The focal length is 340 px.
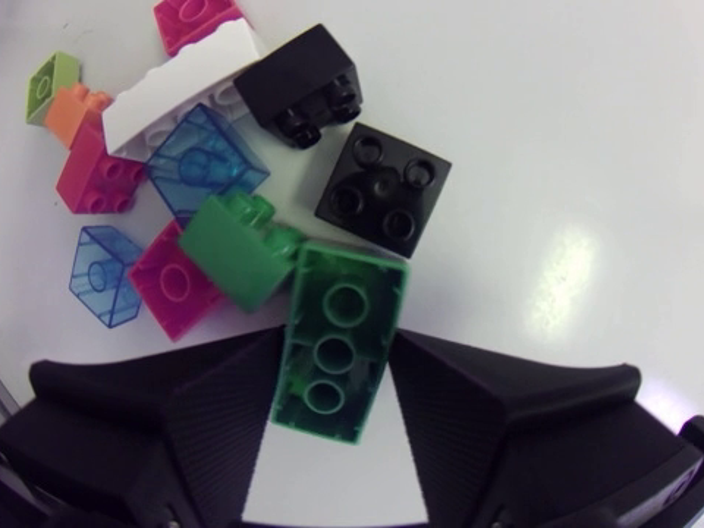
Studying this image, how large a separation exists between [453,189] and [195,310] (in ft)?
0.32

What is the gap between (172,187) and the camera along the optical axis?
97 millimetres

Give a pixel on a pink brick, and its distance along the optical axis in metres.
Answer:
(178,282), 0.105 metres

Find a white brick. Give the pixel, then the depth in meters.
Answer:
(185, 88), 0.085 meters

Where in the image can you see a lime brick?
(52, 81)

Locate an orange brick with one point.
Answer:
(82, 109)

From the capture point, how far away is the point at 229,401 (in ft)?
0.27

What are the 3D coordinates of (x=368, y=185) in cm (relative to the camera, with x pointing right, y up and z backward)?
(0.5, 2.3, -9.6)

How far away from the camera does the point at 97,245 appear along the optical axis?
0.11 metres

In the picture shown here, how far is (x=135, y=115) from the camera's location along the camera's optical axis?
0.287 feet

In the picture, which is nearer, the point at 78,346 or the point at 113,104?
the point at 113,104

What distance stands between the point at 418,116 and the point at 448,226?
41 millimetres

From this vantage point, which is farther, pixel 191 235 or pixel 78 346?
pixel 78 346

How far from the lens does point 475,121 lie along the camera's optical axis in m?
0.11

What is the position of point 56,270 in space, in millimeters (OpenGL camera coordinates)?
(-169, -7, -135)

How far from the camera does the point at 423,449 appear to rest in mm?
101

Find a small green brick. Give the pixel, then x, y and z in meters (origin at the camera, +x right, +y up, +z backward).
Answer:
(236,251), at (-0.033, 0.003, -0.091)

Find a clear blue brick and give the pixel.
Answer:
[104, 272]

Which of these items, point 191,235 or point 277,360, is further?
point 277,360

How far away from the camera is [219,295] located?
103 mm

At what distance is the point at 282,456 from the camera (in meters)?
0.13

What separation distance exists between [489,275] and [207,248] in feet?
0.31

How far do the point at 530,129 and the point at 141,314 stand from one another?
0.596 ft
